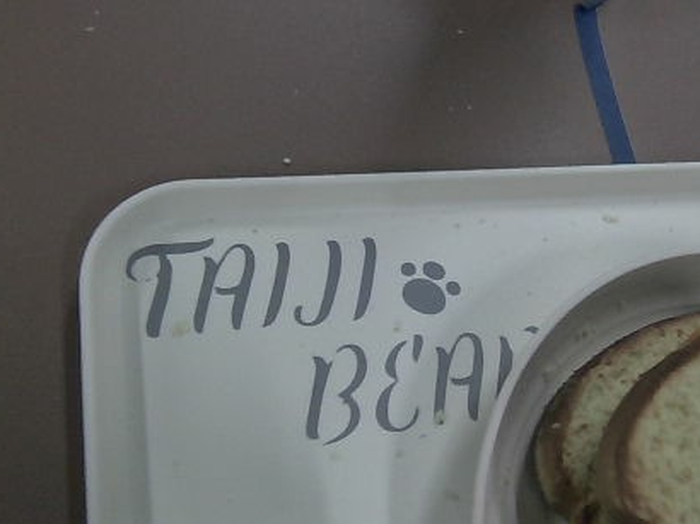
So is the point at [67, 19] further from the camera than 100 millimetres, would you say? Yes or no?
yes

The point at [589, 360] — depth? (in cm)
24.3 centimetres

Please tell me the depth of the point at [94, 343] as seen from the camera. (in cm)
23.7 centimetres

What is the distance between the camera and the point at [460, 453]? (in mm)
245 millimetres

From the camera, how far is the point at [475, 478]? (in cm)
24.2 centimetres

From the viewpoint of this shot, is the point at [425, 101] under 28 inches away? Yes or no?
yes

